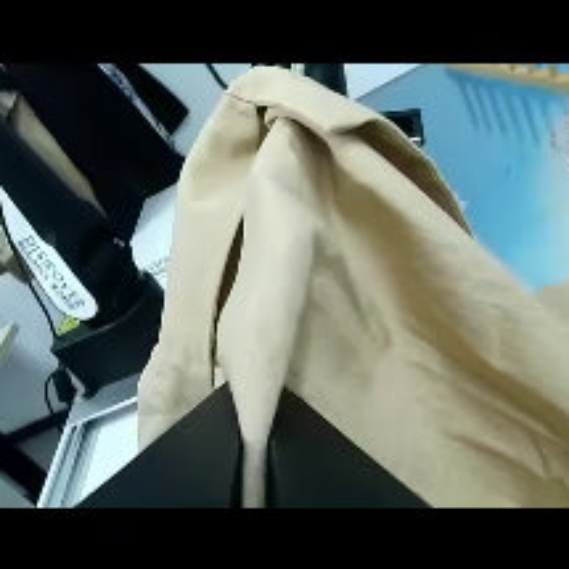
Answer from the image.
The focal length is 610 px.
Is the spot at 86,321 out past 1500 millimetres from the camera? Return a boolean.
false
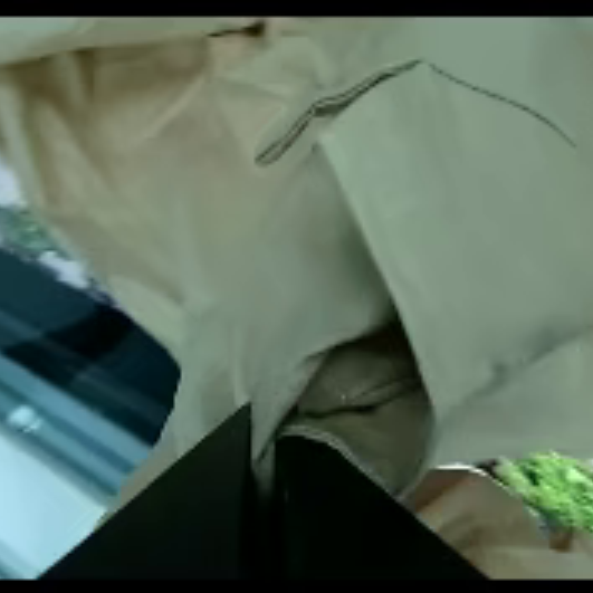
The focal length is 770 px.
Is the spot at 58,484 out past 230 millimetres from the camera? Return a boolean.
true
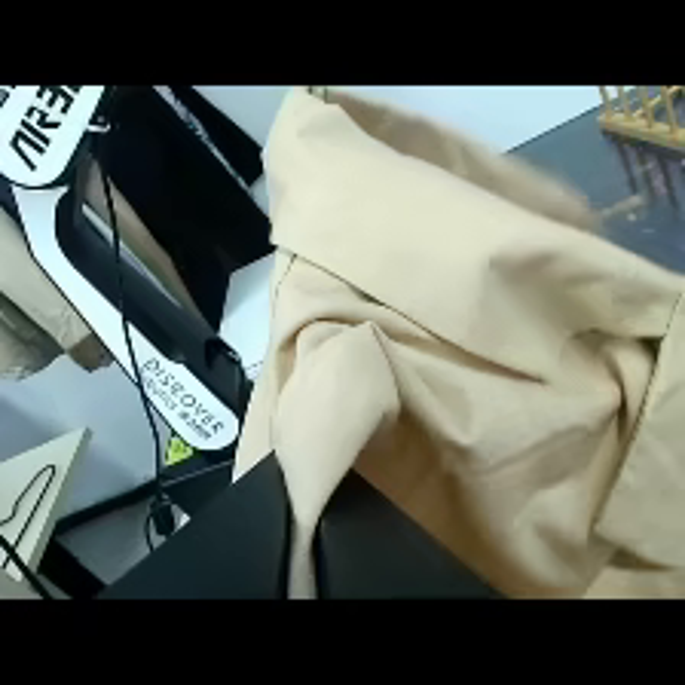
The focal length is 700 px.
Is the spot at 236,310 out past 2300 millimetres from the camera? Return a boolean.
false
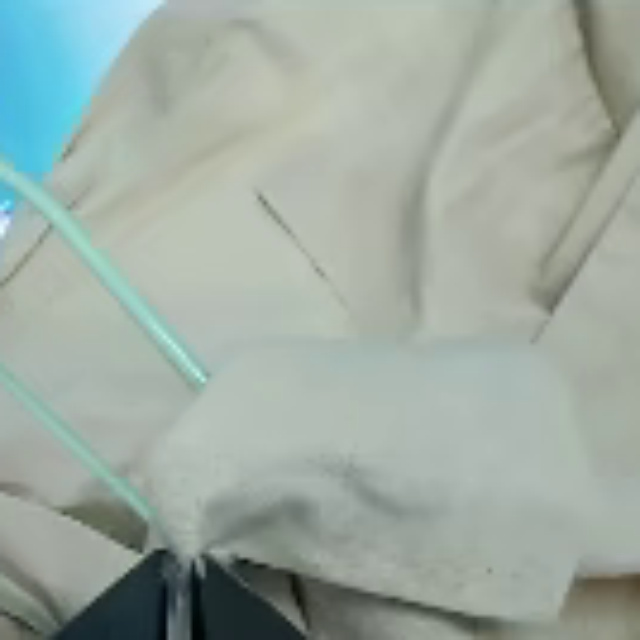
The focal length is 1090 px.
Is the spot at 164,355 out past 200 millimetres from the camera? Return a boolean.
true
